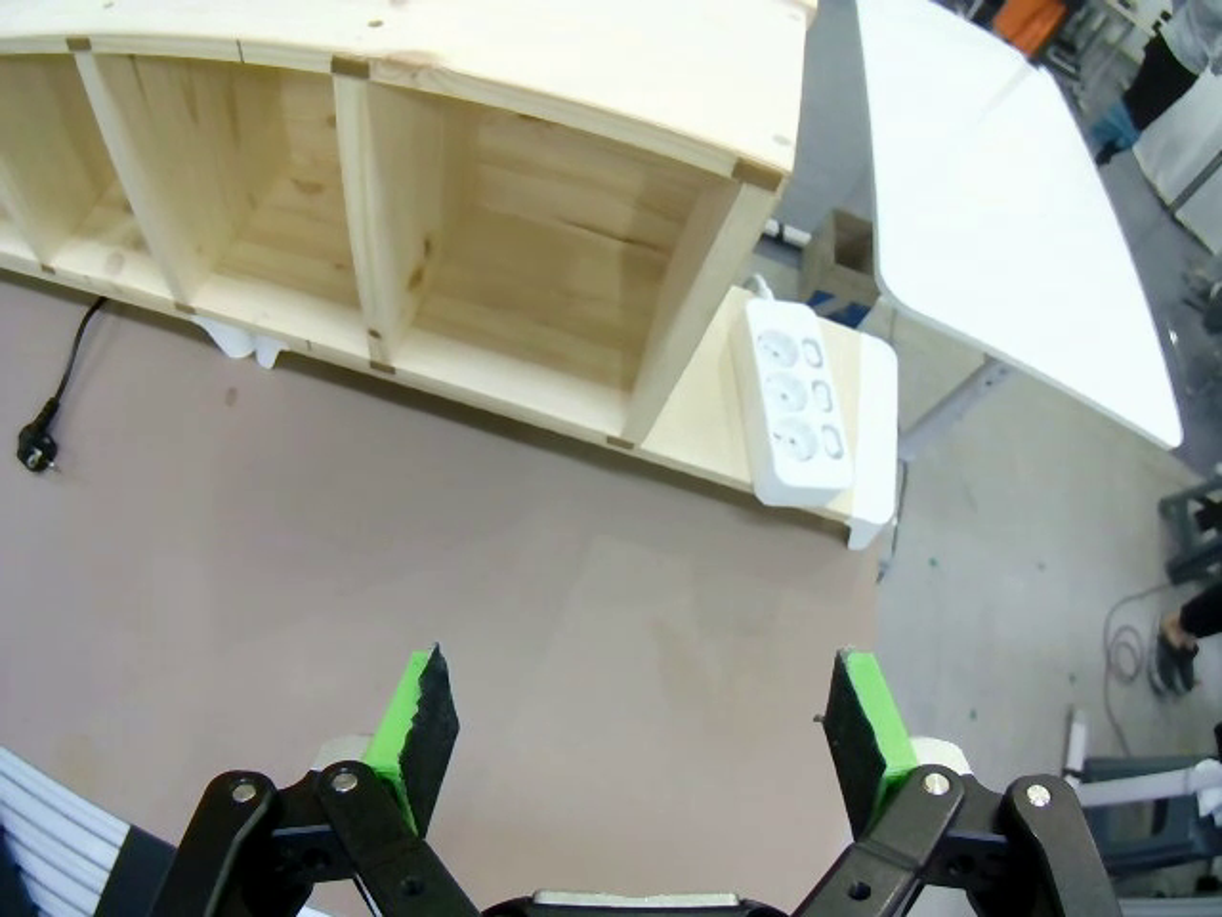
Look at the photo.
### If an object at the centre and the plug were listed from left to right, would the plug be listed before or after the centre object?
Before

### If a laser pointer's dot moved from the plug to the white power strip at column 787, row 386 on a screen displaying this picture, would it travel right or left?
Right

